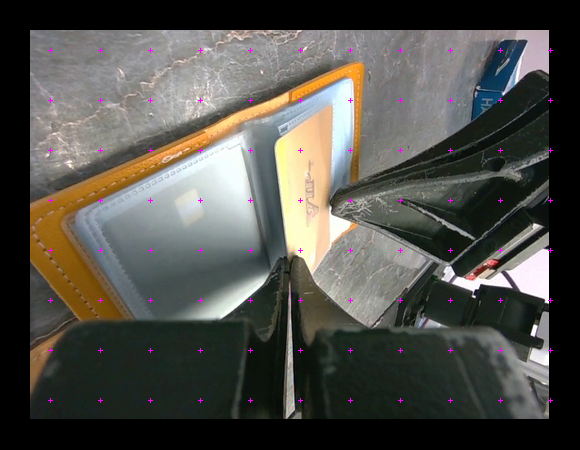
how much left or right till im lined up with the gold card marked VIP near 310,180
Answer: 0.9 cm to the right
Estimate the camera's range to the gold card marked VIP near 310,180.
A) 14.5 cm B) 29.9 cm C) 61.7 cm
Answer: A)
